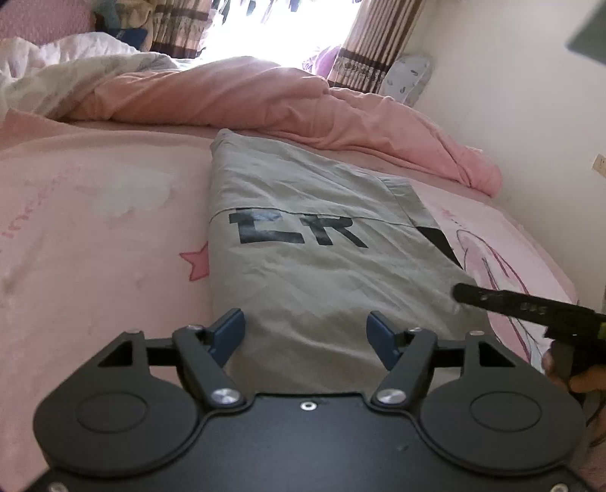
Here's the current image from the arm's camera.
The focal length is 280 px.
Q: Is the spot at pixel <544, 279> further away from the camera than the spot at pixel <419, 47>?
A: no
Q: Need to know if the spot at pixel <128, 204> is further from the camera than the spot at pixel <478, 124>.
A: no
Q: What depth does the camera see the spot at pixel <222, 185> at? Use a full sentence.
A: The camera is separated from the spot at pixel <222, 185> by 0.238 m.
Q: Find the distance between the spot at pixel <339, 10> and the camera. Use a full sentence.
A: The distance between the lens and the spot at pixel <339, 10> is 2.077 m.
Q: Please compute the straight-line distance between the spot at pixel <478, 124> and the spot at pixel <339, 10>. Use a full sentence.
A: Going straight from the spot at pixel <478, 124> to the spot at pixel <339, 10> covers 1.857 m.
Q: Range to the spot at pixel <196, 189>? Use a full sentence.
A: The distance between the camera and the spot at pixel <196, 189> comes out to 0.315 m.
Q: I need the actual distance from the spot at pixel <544, 279> to the spot at pixel <222, 185>, not the on-screen one. Use a full sentence.
A: As the crow flies, the spot at pixel <544, 279> to the spot at pixel <222, 185> is 0.691 m.
